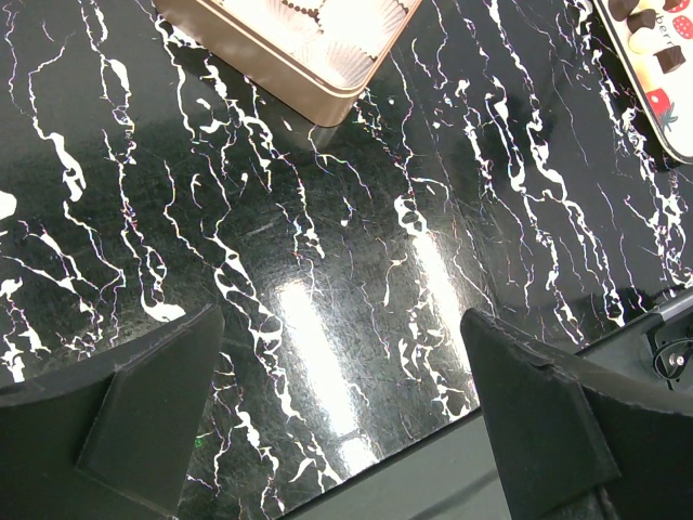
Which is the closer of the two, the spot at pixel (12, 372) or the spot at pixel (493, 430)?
The spot at pixel (493, 430)

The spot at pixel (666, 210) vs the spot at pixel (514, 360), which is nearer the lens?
The spot at pixel (514, 360)

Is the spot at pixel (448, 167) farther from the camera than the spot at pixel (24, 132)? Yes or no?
Yes

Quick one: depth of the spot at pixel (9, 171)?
Approx. 29.4 cm

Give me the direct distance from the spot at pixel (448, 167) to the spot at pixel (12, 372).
Approx. 37.9 cm

